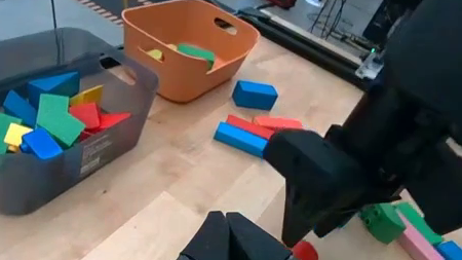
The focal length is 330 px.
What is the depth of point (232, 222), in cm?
9.5
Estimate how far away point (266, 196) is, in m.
0.39
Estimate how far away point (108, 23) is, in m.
2.53
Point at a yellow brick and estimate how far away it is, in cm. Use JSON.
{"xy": [16, 130], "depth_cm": 30.3}
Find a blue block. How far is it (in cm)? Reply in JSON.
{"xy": [254, 95], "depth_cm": 50.3}
